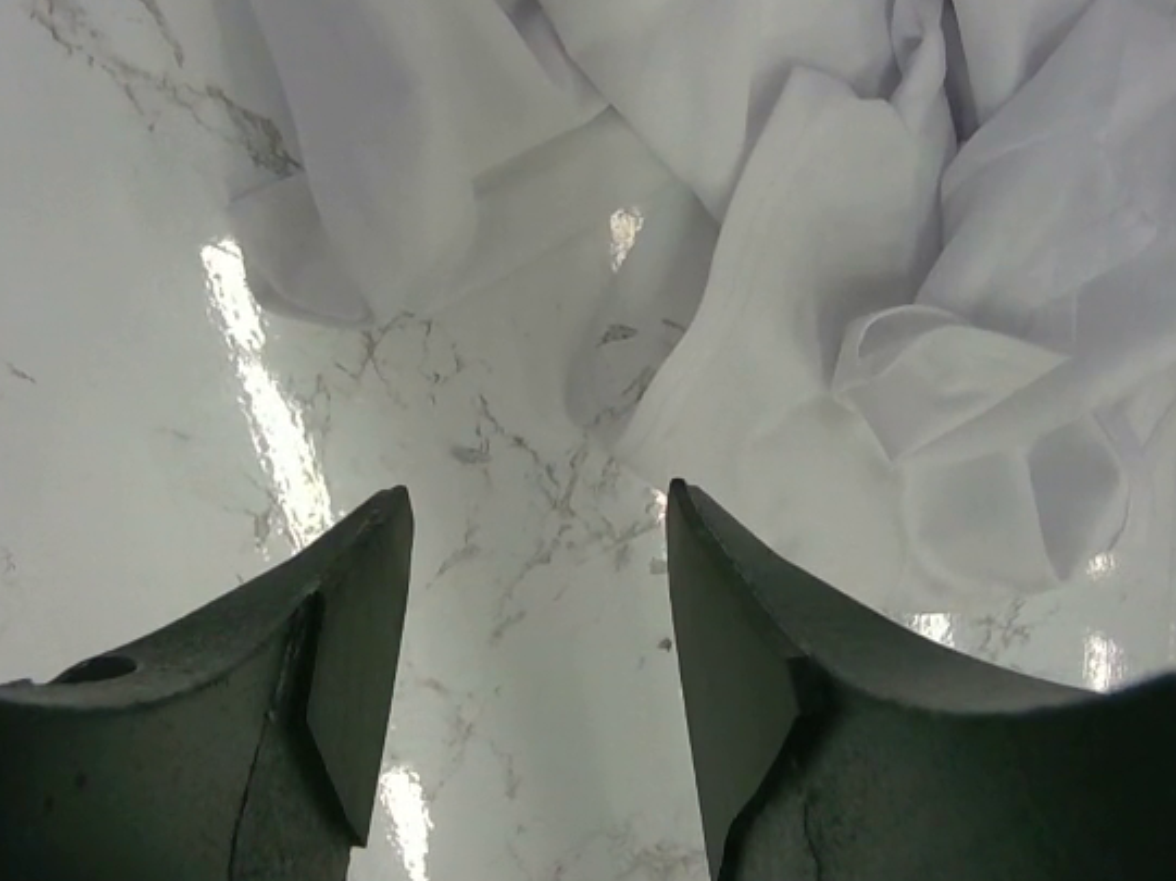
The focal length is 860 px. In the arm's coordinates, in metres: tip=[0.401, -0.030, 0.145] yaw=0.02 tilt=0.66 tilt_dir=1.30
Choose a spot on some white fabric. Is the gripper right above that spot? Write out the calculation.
White fabric: at (905, 75)
Going straight down, the gripper lands at: (448, 354)
Error right in the image ≈ 0.155 m
Error up in the image ≈ 0.087 m
Image right, in the arm's axes = (cos(yaw), sin(yaw)) = (cos(0.02), sin(0.02)) = (1.000, 0.020)
Image up, in the arm's axes = (-sin(yaw), cos(yaw)) = (-0.020, 1.000)
Move = error right * image right + error up * image up = 0.155 * (1.000, 0.020) + 0.087 * (-0.020, 1.000) = (0.153, 0.090) m
New position = tip + move = (0.401, -0.030) + (0.153, 0.090) = (0.554, 0.060) m
Length of the move = sqrt(0.153^2 + 0.090^2) = 0.178 m
Lined up (within 0.02 m)? 0.178 >= 0.02, so no
